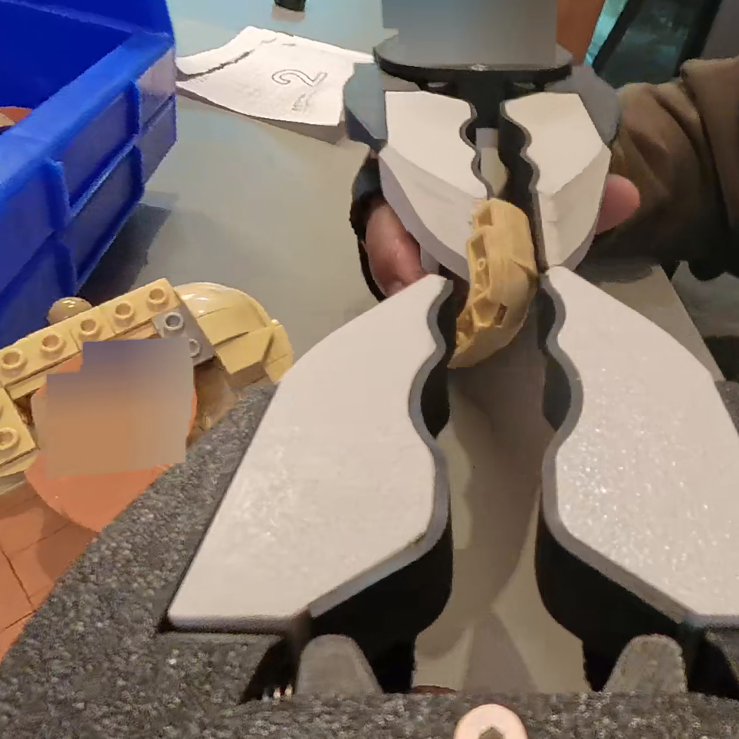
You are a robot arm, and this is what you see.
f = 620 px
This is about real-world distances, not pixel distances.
est. distance the spot at (207,577) to the spot at (410,561): 22 millimetres
how much farther the spot at (465,377) is than the spot at (410,561): 199 millimetres
nearer of the spot at (114,90) and the spot at (533,243): the spot at (533,243)
the spot at (207,577) depth: 74 millimetres
which nearer the spot at (176,589) vs the spot at (305,120): the spot at (176,589)
range the spot at (305,120) to the spot at (533,243): 343 millimetres
